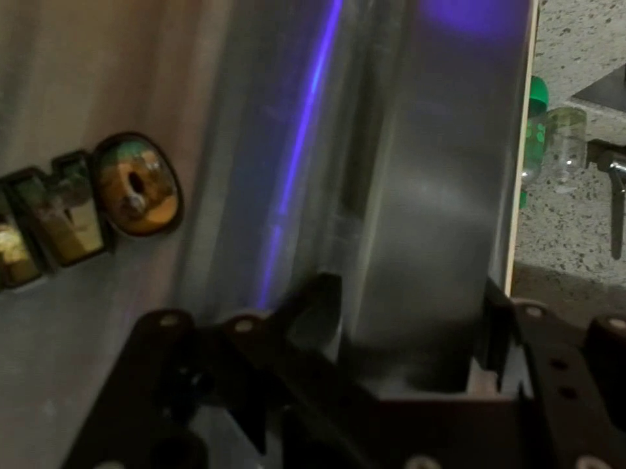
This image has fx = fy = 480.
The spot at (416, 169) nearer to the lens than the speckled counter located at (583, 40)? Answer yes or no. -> yes
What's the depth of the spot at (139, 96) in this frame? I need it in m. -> 0.159 m
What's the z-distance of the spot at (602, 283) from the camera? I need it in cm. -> 114.1 cm
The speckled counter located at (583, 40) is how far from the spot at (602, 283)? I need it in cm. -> 57.8 cm
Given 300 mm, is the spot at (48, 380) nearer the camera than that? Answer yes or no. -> yes
